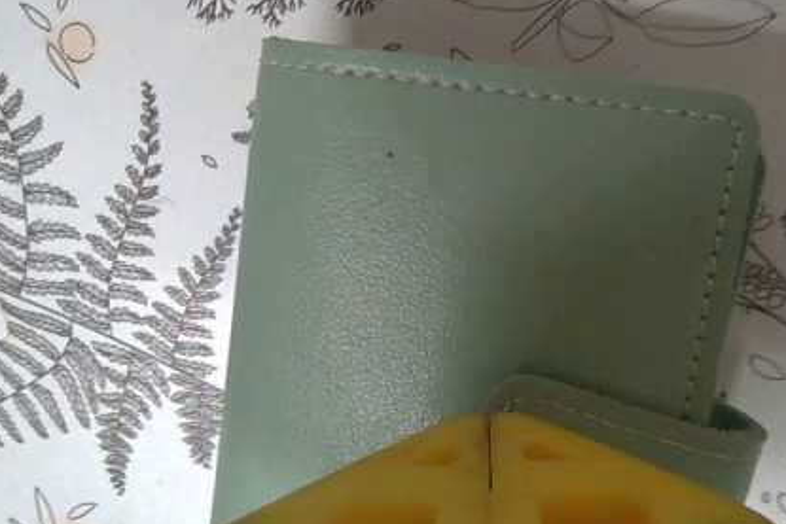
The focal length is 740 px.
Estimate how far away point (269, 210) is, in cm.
10.5
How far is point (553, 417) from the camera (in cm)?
9.5
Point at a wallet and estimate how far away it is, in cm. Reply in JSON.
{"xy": [476, 237], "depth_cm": 9.9}
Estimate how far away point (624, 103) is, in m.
0.094
